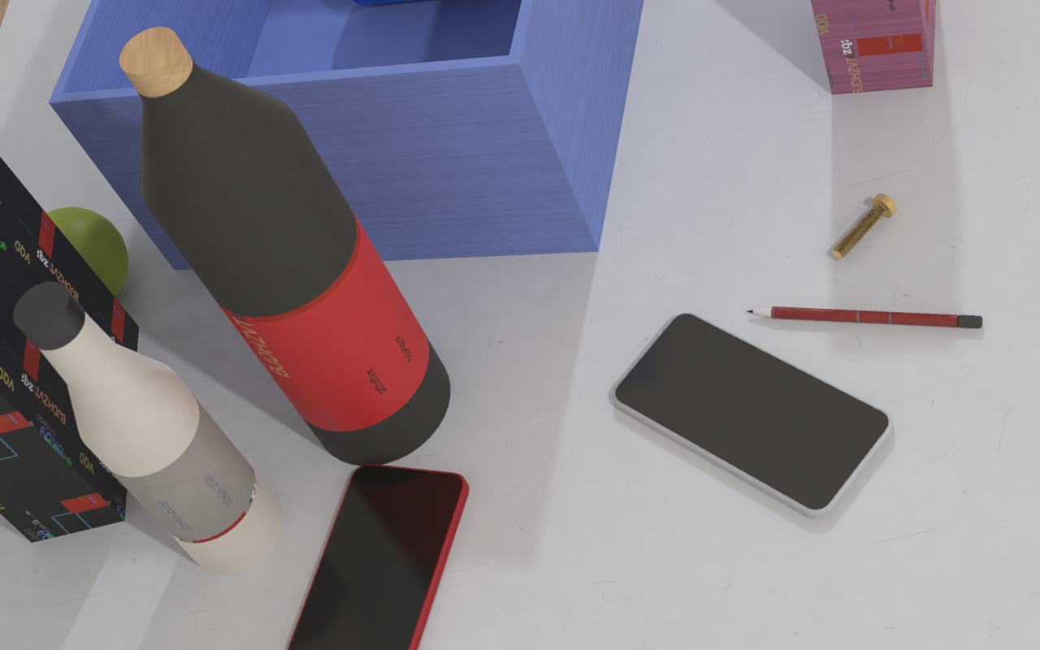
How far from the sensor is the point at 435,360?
101.9 cm

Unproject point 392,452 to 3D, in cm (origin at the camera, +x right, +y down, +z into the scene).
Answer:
(-7.5, 7.5, 101.3)

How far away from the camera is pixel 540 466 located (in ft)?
3.236

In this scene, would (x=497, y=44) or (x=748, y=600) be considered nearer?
(x=748, y=600)

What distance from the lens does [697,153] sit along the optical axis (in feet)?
3.569

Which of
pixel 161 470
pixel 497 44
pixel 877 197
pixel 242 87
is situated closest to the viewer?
pixel 242 87

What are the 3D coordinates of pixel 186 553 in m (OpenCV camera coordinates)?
(-0.198, 0.136, 1.025)

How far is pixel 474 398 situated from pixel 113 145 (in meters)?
0.273

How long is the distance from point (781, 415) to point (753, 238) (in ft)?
0.440

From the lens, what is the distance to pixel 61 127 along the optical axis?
128.9cm

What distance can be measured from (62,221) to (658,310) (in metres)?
0.398

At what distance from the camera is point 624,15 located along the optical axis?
1135 millimetres

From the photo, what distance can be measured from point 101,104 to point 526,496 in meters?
0.345

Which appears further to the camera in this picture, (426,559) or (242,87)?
(426,559)

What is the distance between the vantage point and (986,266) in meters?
0.975

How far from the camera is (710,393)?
0.971 meters

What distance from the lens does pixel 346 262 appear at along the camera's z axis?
90.6 cm
